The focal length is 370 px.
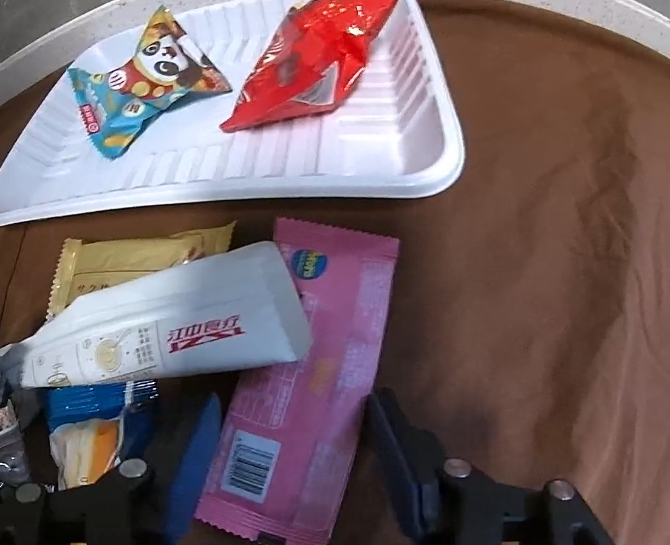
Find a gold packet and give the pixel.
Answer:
(144,263)

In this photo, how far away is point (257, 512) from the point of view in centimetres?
10.2

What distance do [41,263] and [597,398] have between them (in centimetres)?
28.0

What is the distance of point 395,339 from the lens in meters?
0.132

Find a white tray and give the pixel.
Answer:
(411, 166)

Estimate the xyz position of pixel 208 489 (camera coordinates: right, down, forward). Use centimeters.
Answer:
(-4.1, 7.3, 10.4)

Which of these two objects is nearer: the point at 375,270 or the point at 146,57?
the point at 375,270

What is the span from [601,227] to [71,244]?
0.252 meters

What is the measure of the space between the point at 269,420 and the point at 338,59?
0.154m

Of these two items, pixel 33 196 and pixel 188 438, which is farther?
pixel 33 196

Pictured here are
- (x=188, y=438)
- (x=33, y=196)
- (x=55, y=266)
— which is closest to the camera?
(x=188, y=438)

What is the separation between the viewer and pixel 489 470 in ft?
0.353

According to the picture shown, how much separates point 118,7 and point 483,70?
27.9cm

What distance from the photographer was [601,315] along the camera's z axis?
0.123 m

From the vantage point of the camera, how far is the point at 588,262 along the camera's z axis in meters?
0.135

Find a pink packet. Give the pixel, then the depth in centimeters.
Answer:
[314, 379], 11.7 centimeters

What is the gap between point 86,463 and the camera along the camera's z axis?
0.099 metres

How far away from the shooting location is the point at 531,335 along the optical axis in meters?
0.127

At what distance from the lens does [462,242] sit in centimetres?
14.6

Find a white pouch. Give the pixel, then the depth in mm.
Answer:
(174, 337), 106 mm

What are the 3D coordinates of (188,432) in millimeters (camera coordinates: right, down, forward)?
(-37, 41, 84)

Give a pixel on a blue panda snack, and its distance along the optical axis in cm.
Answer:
(138, 93), 17.2 cm

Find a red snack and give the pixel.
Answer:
[314,62]
